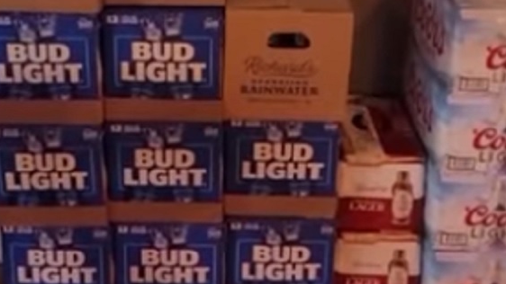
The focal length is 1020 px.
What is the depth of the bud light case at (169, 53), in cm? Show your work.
Endpoints: (102, 53), (222, 53)
Physical span ≈ 21.5 cm
Span in the image = 222 − 102 = 120 px
Depth = focal length × physical span ÷ span in the image = 1020 × 21.5 ÷ 120 = 182.8 cm
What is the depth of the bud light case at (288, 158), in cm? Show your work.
Endpoints: (224, 157), (338, 158)
Physical span ≈ 21.2 cm
Span in the image = √((338 − 224)² + (158 − 157)²) = 114 px
Depth = focal length × physical span ÷ span in the image = 1020 × 21.2 ÷ 114 = 189.7 cm
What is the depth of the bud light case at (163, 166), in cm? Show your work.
Endpoints: (105, 161), (223, 161)
Physical span ≈ 21.9 cm
Span in the image = 223 − 105 = 118 px
Depth = focal length × physical span ÷ span in the image = 1020 × 21.9 ÷ 118 = 189.3 cm
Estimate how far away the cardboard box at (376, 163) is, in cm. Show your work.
Endpoints: (382, 97), (380, 230)
Physical span ≈ 26.1 cm
Span in the image = √((382 − 380)² + (230 − 97)²) = 133 px
Depth = focal length × physical span ÷ span in the image = 1020 × 26.1 ÷ 133 = 200.2 cm
